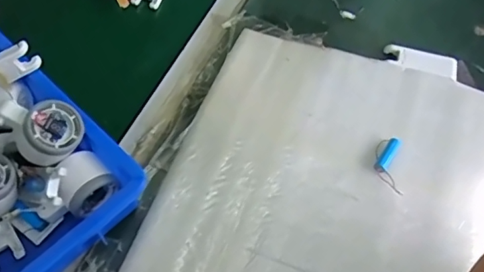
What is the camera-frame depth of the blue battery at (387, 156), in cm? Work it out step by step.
Opposite edges: (397, 138), (377, 170)
True span across the line of sight ≈ 4.7 cm
Span in the image = sqrt((397 - 377)^2 + (170 - 138)^2) = 38 px
Focal length ≈ 480 px
Distance from the camera = focal length * true span / span in the image = 480 * 4.7 / 38 = 59.4 cm
